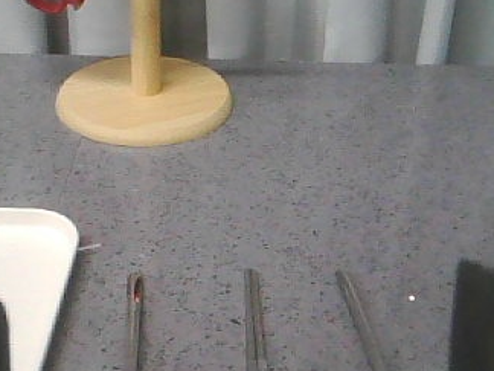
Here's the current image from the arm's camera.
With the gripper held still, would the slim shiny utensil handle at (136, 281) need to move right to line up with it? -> Yes.
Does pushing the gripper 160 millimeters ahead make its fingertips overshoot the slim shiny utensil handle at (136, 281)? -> No.
